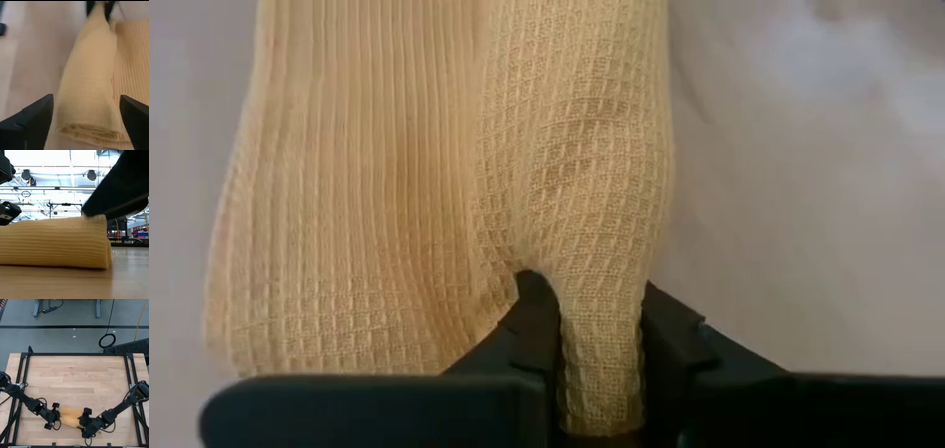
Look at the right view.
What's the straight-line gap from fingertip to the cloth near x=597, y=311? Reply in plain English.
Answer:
1.1in from the fingertips.
